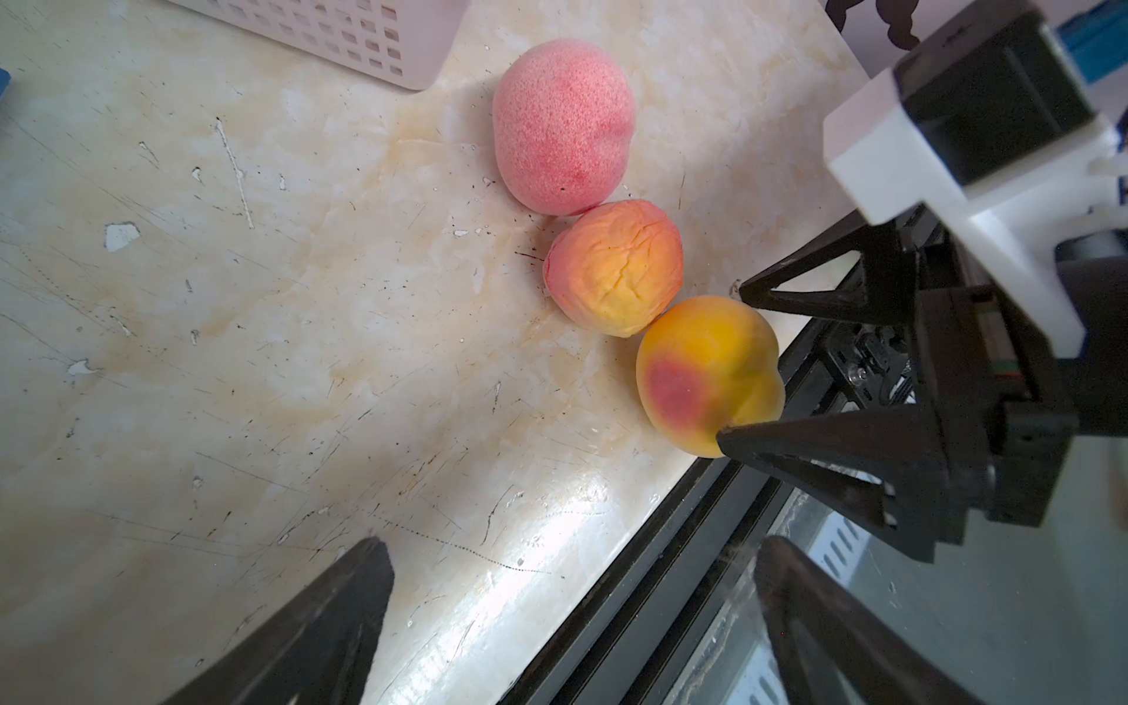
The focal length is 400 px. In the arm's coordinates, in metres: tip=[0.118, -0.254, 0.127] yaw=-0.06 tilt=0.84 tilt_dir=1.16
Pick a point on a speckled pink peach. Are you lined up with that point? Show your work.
Speckled pink peach: pixel (561, 125)
Spot straight below the gripper: (483, 516)
Offset right in the image ≈ 0.015 m
Offset up in the image ≈ 0.168 m
Image right, in the arm's axes = (cos(yaw), sin(yaw)) = (cos(-0.06), sin(-0.06)) = (0.998, -0.060)
Image up, in the arm's axes = (-sin(yaw), cos(yaw)) = (0.060, 0.998)
Move = offset right · image right + offset up · image up = 0.015 · (0.998, -0.060) + 0.168 · (0.060, 0.998) = (0.025, 0.167) m
Goal = tip + move = (0.118, -0.254) + (0.025, 0.167) = (0.143, -0.087) m
Length of the move = √(0.025² + 0.167²) = 0.169 m
Lined up (within 0.02 m)? 0.169 ≥ 0.02, so no
